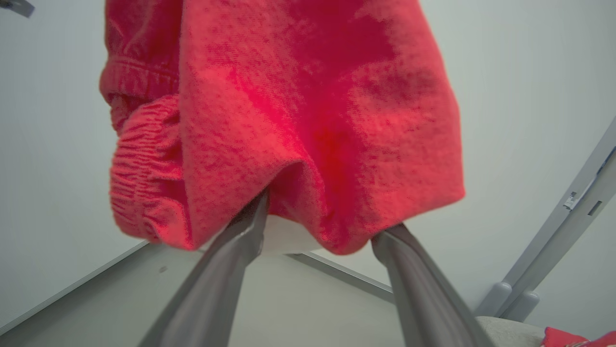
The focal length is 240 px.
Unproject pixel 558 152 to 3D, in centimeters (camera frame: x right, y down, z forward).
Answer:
(50.9, -4.2, 45.6)

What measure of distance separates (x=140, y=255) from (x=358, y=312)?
698 mm

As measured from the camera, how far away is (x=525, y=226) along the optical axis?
0.52m

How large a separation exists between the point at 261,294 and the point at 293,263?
6.35 inches

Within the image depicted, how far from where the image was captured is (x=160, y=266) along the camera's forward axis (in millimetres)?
715

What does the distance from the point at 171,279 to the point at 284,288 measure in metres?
0.33

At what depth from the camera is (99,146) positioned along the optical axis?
1.628 feet

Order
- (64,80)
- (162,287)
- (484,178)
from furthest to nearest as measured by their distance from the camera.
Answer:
(162,287) → (484,178) → (64,80)

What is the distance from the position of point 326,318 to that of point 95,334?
56.4 cm

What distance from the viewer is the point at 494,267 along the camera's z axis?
57.4 cm

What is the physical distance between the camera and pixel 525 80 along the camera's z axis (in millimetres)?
435

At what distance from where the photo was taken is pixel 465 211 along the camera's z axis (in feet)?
1.83

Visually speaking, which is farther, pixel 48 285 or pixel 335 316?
pixel 335 316

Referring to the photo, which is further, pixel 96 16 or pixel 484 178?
pixel 484 178

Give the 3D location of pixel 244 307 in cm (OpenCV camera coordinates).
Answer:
(-17.2, 36.9, 64.3)

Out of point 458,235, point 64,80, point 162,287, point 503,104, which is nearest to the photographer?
point 64,80

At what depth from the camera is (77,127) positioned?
1.469 feet

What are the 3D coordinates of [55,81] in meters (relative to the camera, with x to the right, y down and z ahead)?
(-0.445, -0.162, 0.392)

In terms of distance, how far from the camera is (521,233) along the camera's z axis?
527 millimetres

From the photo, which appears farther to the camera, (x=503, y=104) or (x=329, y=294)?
(x=329, y=294)

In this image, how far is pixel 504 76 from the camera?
445 millimetres

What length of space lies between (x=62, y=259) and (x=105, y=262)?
11.0 centimetres

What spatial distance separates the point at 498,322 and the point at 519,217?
275 mm
